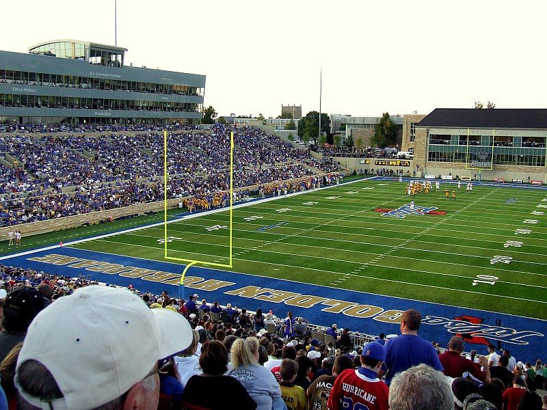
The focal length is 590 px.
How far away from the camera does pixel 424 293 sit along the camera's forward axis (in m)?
17.0

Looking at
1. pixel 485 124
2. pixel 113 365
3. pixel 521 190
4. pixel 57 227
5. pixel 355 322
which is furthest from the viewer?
pixel 485 124

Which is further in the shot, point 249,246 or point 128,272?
point 249,246

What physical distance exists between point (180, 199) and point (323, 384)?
29105 millimetres

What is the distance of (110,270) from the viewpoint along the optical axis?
63.6 ft

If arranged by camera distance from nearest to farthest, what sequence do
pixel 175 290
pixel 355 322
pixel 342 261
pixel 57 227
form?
pixel 355 322 → pixel 175 290 → pixel 342 261 → pixel 57 227

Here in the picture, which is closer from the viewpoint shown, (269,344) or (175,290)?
(269,344)

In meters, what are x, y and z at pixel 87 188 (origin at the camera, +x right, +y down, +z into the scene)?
(-9.97, -0.90, 31.47)

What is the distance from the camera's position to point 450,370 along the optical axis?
5.45 meters

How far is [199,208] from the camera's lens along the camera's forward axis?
32.5 meters

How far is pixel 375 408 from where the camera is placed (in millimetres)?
3664

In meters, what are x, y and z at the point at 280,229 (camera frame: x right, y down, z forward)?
(0.33, 1.10, 26.66)

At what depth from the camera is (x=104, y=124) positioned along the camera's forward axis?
45.5m

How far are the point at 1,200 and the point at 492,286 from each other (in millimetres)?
20868

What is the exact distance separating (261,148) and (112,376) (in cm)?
4962

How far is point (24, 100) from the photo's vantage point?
128ft

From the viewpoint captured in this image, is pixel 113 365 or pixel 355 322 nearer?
pixel 113 365

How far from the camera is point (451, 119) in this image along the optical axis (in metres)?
57.5

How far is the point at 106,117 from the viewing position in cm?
4553

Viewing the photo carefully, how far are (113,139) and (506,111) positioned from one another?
1485 inches

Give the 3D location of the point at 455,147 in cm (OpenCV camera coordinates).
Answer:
(1700, -533, 5488)

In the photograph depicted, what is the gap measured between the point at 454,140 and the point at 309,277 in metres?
40.6

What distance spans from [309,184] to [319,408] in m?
37.7
